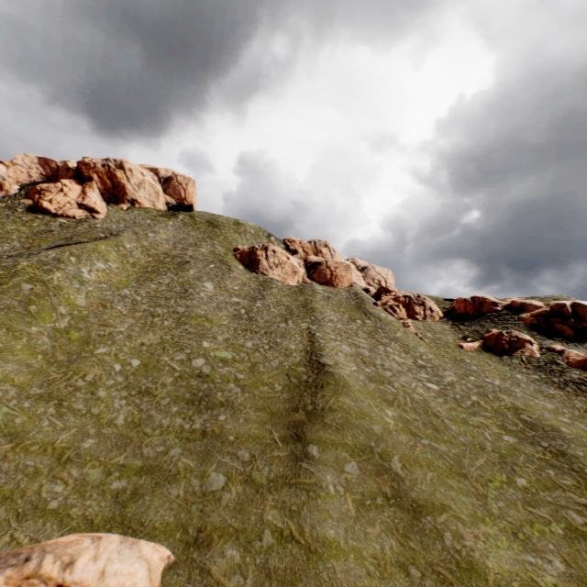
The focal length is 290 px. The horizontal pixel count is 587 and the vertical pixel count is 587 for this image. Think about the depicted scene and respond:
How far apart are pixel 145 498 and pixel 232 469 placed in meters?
4.97

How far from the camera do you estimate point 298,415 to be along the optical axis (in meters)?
23.5

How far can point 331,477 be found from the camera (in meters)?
18.7

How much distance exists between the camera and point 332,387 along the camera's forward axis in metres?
26.5

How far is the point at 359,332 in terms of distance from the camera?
39812 mm

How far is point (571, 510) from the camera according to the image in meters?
18.7

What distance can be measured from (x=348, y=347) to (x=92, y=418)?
25.4 metres

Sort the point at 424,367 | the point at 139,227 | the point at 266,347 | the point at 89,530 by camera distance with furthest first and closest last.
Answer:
the point at 139,227 → the point at 424,367 → the point at 266,347 → the point at 89,530

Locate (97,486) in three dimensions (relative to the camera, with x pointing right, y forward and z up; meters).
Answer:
(-11.31, 16.95, -11.15)

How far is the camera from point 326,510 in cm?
1661

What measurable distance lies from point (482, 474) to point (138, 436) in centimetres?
2468

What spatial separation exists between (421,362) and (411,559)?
2422 cm

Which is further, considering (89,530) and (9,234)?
(9,234)

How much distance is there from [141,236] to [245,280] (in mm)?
22408

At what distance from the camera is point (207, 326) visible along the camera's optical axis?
35.6 metres

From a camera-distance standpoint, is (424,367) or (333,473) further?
(424,367)

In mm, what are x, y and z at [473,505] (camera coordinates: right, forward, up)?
(11245, 18312, -13248)

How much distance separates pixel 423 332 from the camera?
4722 cm

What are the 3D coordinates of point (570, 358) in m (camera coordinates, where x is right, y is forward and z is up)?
(34.71, 36.72, -8.09)

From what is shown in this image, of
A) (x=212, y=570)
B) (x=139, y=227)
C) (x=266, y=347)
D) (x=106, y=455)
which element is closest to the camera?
(x=212, y=570)

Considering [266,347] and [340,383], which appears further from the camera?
[266,347]

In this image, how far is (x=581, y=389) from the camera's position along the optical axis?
32.9 meters

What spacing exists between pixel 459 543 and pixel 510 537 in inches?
138
